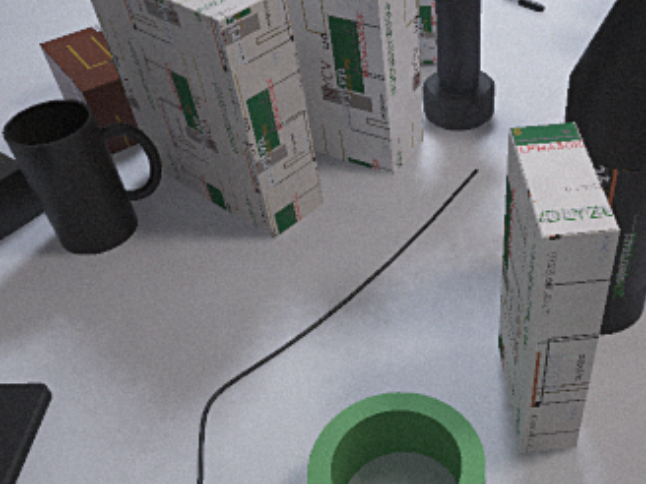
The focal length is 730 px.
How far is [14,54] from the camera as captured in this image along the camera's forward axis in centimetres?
96.9

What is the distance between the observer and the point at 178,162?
2.303 feet

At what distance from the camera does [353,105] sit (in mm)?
668

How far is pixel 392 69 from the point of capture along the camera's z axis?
0.635 m

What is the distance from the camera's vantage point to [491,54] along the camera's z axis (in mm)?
840

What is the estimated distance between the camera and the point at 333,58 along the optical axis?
2.125ft

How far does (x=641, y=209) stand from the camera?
43.9cm

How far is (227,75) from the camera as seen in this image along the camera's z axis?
0.550 m

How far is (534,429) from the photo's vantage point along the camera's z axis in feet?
1.437
